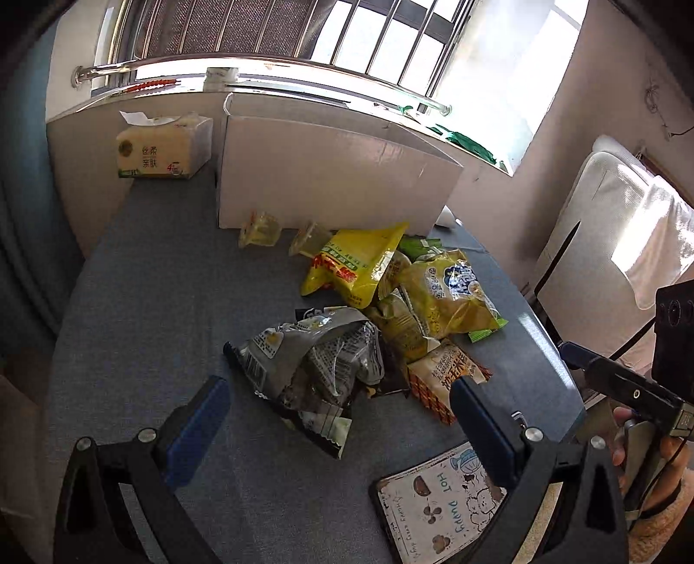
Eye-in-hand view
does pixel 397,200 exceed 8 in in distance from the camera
Yep.
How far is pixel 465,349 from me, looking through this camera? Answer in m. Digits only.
0.240
